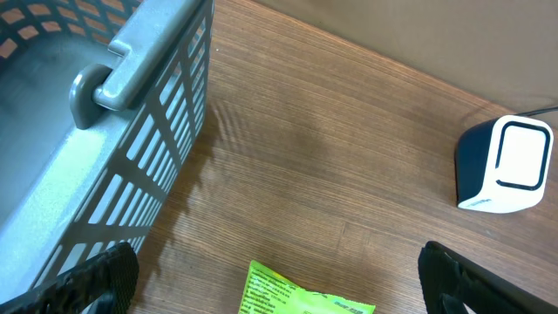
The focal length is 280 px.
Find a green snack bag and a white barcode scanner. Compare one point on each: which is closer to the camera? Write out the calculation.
Green snack bag: pixel (272, 296), depth ≈ 30.8 cm
White barcode scanner: pixel (504, 146), depth ≈ 35.7 cm
Comparison: 30.8 < 35.7
Answer: green snack bag
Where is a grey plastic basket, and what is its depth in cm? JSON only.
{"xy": [103, 105], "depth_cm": 12.0}
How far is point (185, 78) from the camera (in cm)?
18.7
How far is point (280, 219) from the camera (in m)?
0.365
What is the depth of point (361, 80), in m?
0.448
